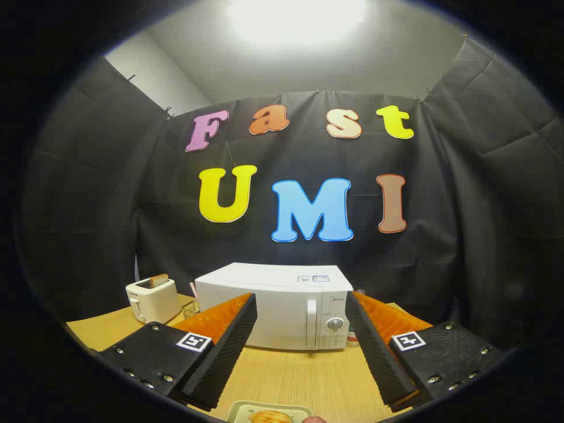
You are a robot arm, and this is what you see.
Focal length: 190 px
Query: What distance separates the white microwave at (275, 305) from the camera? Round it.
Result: Approximately 38 cm
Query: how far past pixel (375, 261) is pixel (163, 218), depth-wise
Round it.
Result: Approximately 20 cm
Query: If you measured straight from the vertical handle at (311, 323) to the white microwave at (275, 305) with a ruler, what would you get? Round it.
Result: Approximately 9 cm
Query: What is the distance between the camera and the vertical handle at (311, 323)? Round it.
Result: Approximately 36 cm
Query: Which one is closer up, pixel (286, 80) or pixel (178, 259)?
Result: Pixel (178, 259)
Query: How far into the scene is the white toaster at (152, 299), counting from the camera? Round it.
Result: Approximately 44 cm
